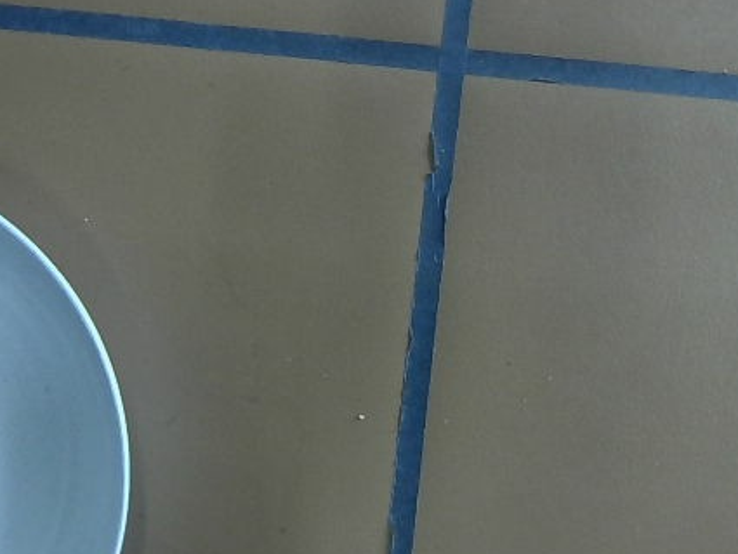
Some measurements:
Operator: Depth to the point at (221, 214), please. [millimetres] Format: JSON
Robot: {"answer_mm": 308}
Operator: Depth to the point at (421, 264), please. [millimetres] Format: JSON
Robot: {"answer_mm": 308}
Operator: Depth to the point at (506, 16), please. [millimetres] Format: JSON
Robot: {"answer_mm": 307}
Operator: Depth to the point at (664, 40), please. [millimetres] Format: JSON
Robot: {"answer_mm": 306}
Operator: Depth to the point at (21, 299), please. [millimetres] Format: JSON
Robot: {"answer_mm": 296}
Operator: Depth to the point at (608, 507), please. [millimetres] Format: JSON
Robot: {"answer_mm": 309}
